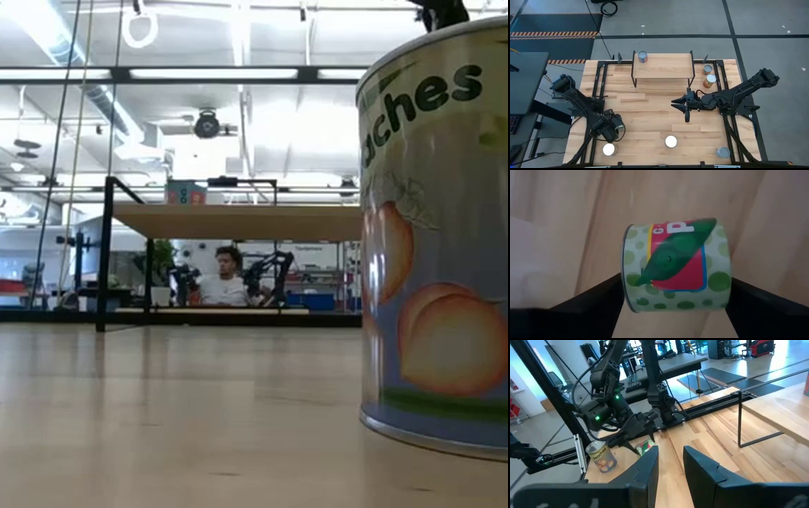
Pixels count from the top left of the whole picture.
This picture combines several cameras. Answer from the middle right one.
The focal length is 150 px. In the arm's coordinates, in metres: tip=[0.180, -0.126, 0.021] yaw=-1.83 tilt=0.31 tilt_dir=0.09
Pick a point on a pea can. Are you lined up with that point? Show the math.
Pea can: at (676, 265)
Where the gripper would land: (674, 281)
Gap right in the image: about 0.002 m
Gap up in the image: about 0.017 m
Image right, in the arm's axes = (cos(yaw), sin(yaw)) = (cos(-1.83), sin(-1.83)) = (-0.256, -0.967)
Image up, in the arm's axes = (-sin(yaw), cos(yaw)) = (0.967, -0.256)
Move = gap right * image right + gap up * image up = 0.002 * (-0.256, -0.967) + 0.017 * (0.967, -0.256) = (0.016, -0.006) m
Goal = tip + move = (0.180, -0.126) + (0.016, -0.006) = (0.196, -0.132) m
Distance to move = sqrt(0.016^2 + (-0.006)^2) = 0.017 m
Lined up (within 0.02 m)? 0.017 < 0.02, so yes
